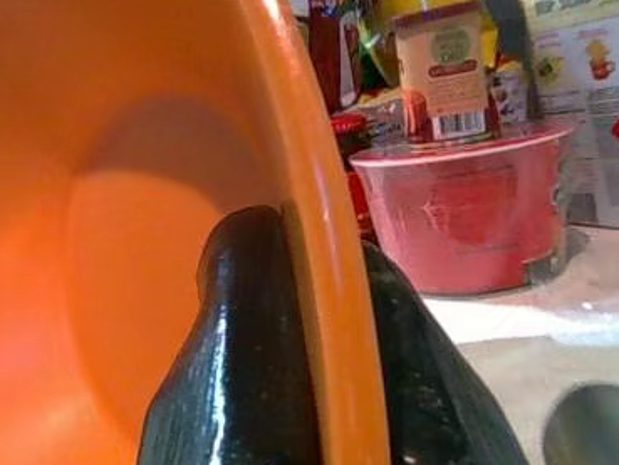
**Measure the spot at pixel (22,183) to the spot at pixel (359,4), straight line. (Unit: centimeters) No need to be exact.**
roughly 40 centimeters

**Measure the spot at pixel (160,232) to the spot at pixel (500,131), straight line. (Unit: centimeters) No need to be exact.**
roughly 33 centimeters

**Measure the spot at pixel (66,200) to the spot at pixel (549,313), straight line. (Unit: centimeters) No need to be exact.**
roughly 27 centimeters

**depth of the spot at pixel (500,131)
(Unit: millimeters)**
About 429 millimeters from the camera.

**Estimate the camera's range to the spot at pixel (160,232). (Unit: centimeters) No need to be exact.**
It's roughly 14 centimeters from the lens.

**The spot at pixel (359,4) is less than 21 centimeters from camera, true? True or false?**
false

